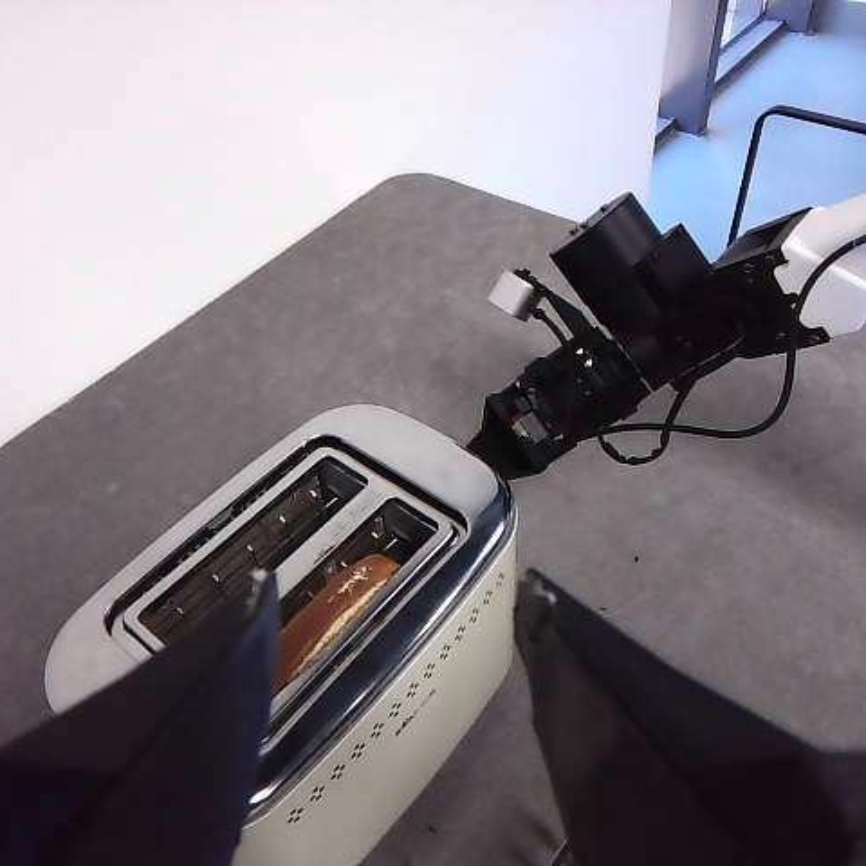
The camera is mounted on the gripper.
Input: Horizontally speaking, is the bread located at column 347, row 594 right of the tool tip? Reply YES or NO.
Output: NO
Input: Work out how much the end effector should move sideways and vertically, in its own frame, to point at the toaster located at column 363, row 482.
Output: left by 2.1 cm, down by 12.2 cm
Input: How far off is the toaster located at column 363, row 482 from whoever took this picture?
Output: 47.7 cm
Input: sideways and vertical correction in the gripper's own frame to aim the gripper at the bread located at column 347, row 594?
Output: left by 2.7 cm, down by 15.3 cm
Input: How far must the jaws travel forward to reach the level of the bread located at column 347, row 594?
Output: 25.0 cm
